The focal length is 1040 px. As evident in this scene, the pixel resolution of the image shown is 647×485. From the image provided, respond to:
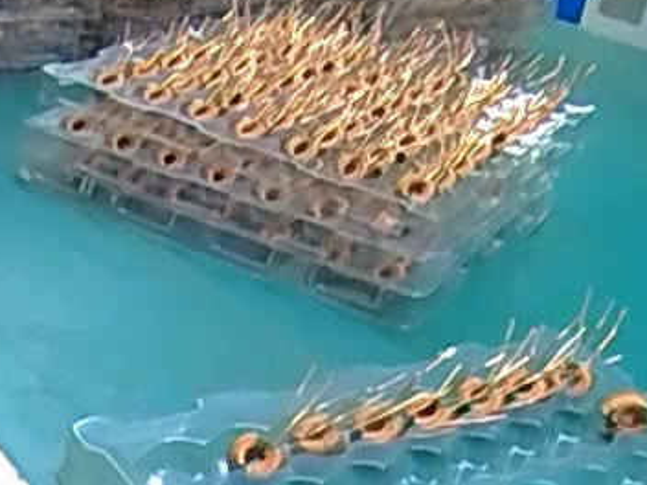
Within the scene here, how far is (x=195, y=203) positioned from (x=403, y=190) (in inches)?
5.14

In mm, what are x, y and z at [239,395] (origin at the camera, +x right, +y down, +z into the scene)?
(-35, 64, 433)

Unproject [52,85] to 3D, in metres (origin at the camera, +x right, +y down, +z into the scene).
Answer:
(-0.177, -0.103, 0.673)

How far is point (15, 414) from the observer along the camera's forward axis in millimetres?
421

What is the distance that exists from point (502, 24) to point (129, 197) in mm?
650

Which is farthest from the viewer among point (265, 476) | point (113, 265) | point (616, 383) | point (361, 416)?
point (113, 265)

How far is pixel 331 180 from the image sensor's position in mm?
604

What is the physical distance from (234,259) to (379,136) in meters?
0.116

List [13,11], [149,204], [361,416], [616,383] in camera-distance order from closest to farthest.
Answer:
[361,416] < [616,383] < [149,204] < [13,11]

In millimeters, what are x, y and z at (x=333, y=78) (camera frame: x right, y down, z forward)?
(7, -118, 755)

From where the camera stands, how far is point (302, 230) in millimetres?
609

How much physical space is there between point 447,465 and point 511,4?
875 millimetres

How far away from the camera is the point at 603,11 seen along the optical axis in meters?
2.821

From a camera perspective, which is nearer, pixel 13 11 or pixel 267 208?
pixel 267 208

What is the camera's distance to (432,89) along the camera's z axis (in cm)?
76.6

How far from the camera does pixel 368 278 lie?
1.928ft

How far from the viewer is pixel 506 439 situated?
481 millimetres

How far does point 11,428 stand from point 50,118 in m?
0.306

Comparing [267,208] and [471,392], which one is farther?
[267,208]

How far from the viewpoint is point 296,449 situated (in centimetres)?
42.4

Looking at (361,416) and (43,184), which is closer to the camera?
(361,416)

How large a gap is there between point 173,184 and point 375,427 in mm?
255

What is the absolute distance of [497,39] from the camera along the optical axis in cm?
115.7
